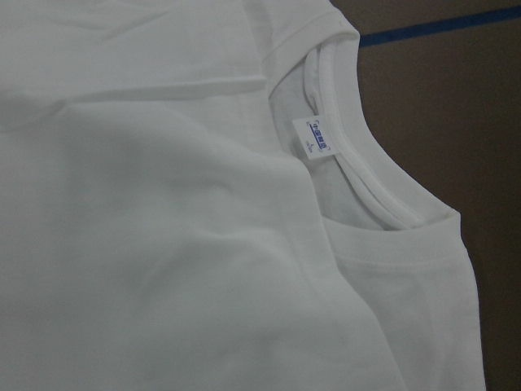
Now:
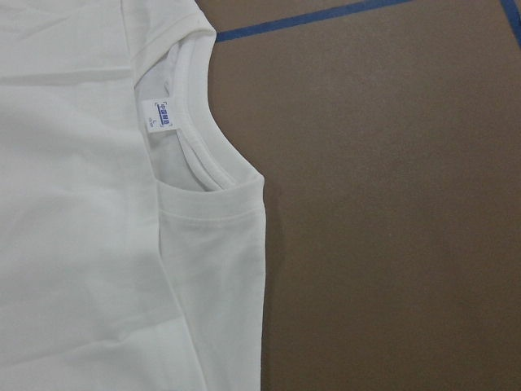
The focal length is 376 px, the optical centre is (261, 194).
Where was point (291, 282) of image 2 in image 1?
[509, 336]
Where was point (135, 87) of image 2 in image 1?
[271, 102]
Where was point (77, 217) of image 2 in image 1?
[235, 265]
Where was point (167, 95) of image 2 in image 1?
[314, 112]
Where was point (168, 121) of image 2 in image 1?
[325, 145]
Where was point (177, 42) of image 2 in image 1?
[316, 47]
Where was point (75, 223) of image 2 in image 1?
[235, 274]
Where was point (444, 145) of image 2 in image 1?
out of view
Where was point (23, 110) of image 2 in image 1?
[133, 130]
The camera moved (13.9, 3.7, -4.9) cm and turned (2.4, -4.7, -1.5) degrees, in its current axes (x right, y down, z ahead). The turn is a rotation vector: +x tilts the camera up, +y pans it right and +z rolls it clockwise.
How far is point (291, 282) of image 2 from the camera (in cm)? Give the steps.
Match in image 1: (509, 336)
Lens distortion: small
Without the rotation = (509, 336) rotated by (-2.4, 4.7, 1.5) degrees = (557, 371)
Shift in x = 557 − 291 = 266 px
Pixels from centre = 557 − 261 = 296 px
Depth = (focal length × move right − pixels from centre × move ahead) / shift = (376 × 13.9 − 296 × (-4.9)) / 266 = (5226.4 − (-1450.4)) / 266 = 6676.8 / 266 = 25.1 cm
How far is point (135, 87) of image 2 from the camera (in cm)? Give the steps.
Match in image 1: (271, 102)
Lens distortion: small
Without the rotation = (271, 102) rotated by (-2.4, 4.7, 1.5) degrees = (304, 119)
Shift in x = 304 − 135 = 169 px
Pixels from centre = 304 − 261 = 43 px
Depth = (focal length × move right − pixels from centre × move ahead) / shift = (376 × 13.9 − 43 × (-4.9)) / 169 = (5226.4 − (-210.7)) / 169 = 5437.1 / 169 = 32.2 cm
